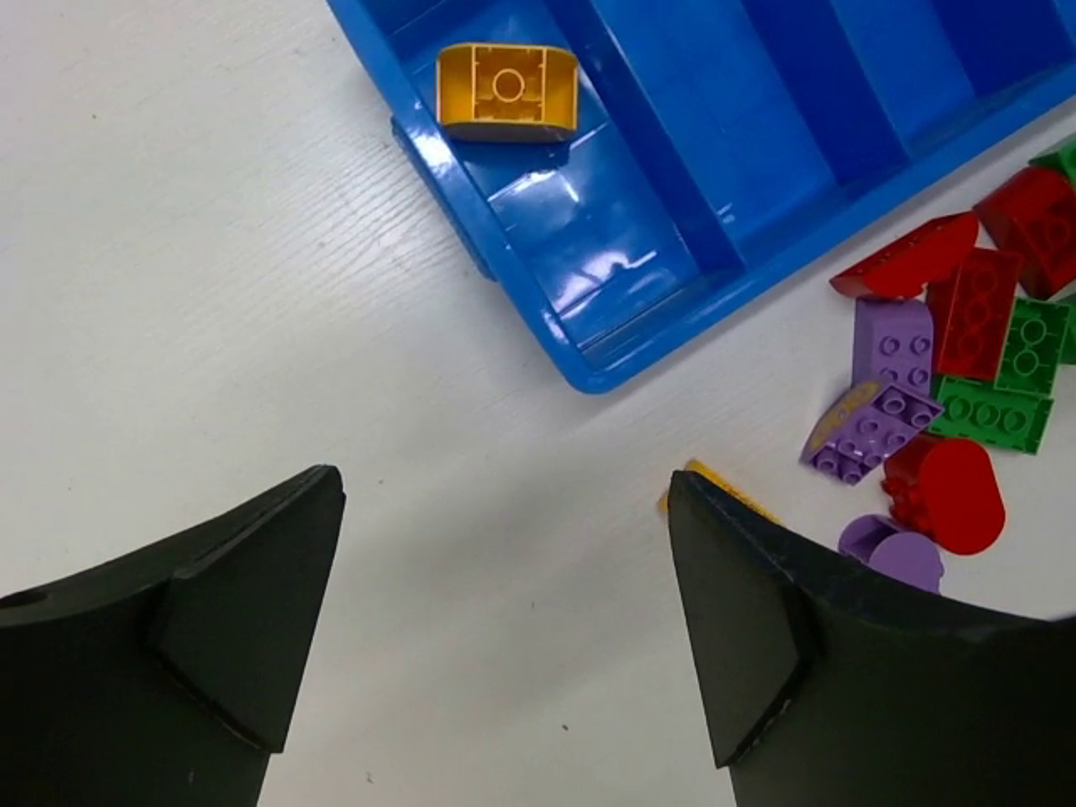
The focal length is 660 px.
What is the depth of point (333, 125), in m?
0.323
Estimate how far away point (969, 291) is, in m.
0.330
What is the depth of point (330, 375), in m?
0.340
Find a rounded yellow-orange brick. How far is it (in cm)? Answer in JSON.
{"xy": [506, 88], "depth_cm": 28.4}
